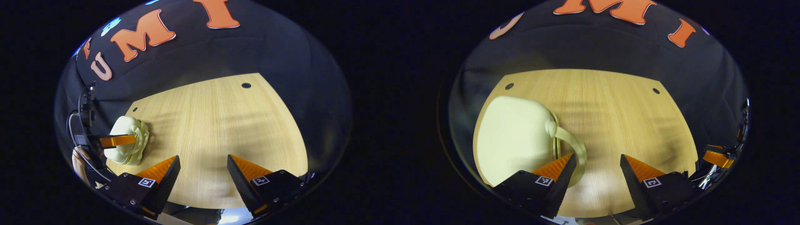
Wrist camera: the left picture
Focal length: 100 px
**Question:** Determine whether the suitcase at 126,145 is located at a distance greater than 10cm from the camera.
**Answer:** yep

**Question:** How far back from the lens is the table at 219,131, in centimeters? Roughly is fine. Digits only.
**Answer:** 37

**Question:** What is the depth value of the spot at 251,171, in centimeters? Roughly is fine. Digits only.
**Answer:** 9

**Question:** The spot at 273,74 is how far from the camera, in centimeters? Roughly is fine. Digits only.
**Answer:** 47

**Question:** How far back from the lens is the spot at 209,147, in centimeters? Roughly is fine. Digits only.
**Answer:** 34

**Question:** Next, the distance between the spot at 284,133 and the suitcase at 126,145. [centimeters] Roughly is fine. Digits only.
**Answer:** 60

